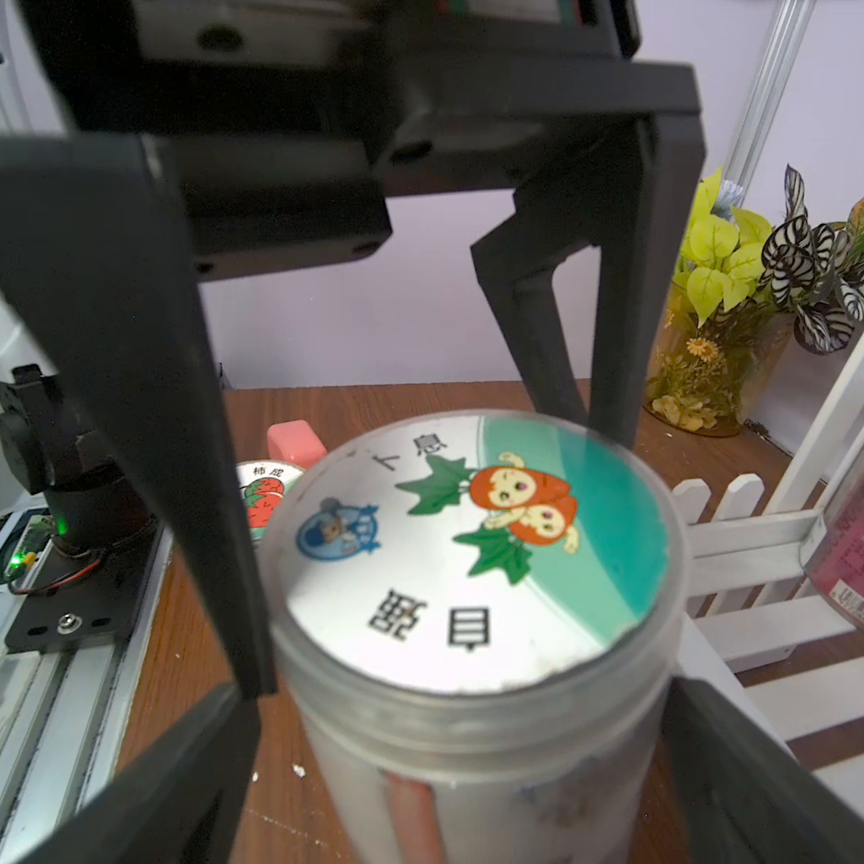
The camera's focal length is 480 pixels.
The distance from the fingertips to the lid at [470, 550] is 3.0 centimetres.
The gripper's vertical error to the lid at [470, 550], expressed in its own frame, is 2.8 centimetres up.
